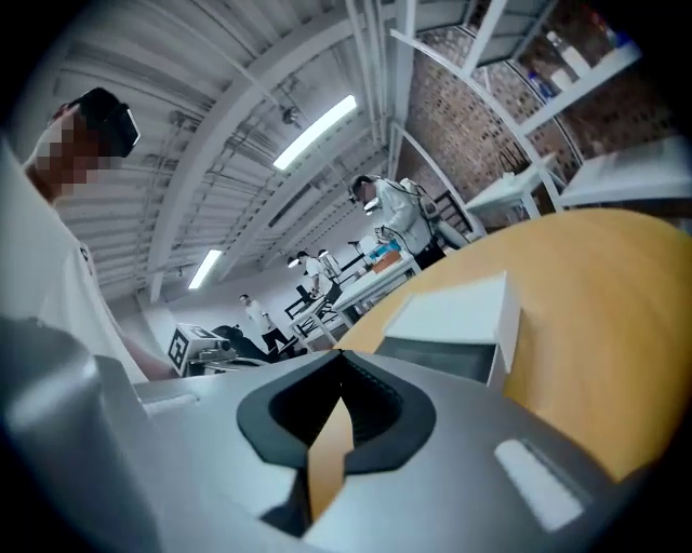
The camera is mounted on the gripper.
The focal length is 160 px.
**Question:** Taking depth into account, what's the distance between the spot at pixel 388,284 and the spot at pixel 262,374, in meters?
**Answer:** About 1.316 meters.

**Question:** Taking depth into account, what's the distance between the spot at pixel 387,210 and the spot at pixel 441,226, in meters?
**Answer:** About 0.485 meters.

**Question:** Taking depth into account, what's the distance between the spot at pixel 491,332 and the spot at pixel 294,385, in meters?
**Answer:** About 0.264 meters.

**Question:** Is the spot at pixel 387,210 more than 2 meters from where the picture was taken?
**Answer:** No.

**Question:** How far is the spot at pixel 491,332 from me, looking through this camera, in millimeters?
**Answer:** About 182 millimeters.

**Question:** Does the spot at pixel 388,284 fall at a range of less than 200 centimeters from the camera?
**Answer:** Yes.

